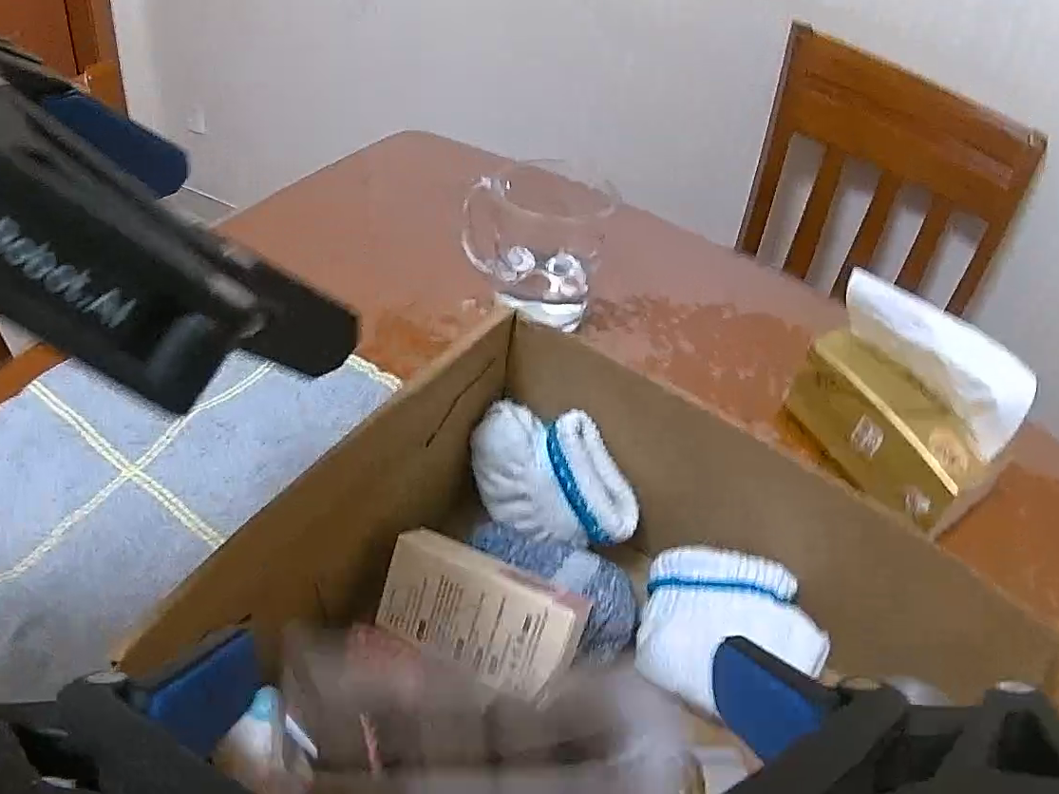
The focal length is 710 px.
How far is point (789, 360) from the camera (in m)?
0.467
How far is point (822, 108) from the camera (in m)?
0.781
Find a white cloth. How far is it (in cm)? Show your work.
Position in the image: (551, 481)
Edge pixels: (471, 462), (630, 486)
Span in pixels = sqrt((630 - 471)^2 + (486 - 462)^2) = 161 px
Physical span ≈ 7.2 cm
Depth = focal length * physical span / span in pixels = 710 * 7.2 / 161 = 31.8 cm
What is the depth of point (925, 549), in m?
0.236
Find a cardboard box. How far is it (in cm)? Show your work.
Position in the image: (482, 614)
Edge pixels: (457, 661), (502, 562)
Span in pixels = sqrt((502 - 457)^2 + (661 - 562)^2) = 109 px
Physical span ≈ 4.3 cm
Depth = focal length * physical span / span in pixels = 710 * 4.3 / 109 = 28.0 cm
